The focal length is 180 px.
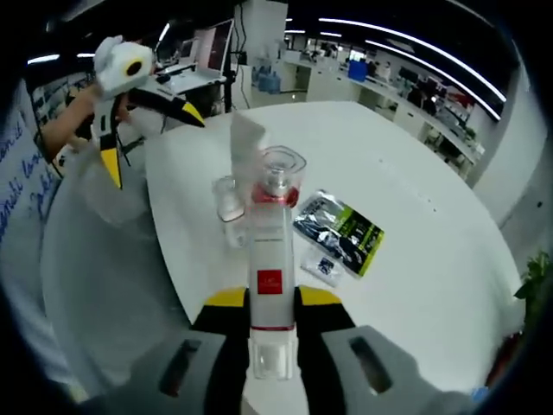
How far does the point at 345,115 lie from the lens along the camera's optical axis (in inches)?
27.78

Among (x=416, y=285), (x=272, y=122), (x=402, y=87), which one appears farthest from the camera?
(x=402, y=87)

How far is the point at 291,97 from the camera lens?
2963 millimetres

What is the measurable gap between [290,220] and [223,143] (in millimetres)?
406

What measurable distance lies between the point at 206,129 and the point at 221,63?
0.851 ft

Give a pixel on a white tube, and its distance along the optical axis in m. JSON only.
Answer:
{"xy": [270, 281], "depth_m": 0.105}

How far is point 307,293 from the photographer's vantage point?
0.10 meters

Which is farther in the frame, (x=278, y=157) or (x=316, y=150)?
(x=316, y=150)

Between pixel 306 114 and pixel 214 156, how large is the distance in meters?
0.43

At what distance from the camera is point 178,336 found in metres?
0.05

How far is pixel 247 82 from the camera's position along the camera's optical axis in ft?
5.79

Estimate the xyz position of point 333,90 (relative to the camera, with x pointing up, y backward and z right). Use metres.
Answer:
(1.741, -2.214, 0.870)

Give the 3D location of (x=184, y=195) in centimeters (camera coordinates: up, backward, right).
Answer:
(2.2, -32.6, -17.7)

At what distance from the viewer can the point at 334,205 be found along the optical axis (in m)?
0.34

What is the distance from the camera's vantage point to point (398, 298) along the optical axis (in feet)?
0.72

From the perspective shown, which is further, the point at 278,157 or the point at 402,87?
the point at 402,87

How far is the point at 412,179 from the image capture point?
44.3 centimetres

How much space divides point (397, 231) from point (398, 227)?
1.2 cm
